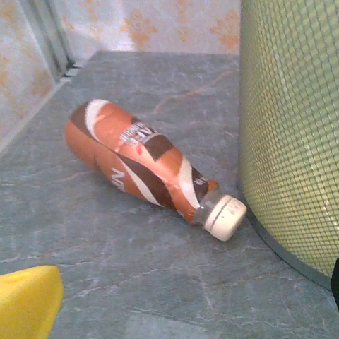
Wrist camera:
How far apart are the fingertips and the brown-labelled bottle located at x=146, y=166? The gap from the gripper tips to the brown-labelled bottle located at x=146, y=166 is around 12.5 centimetres.
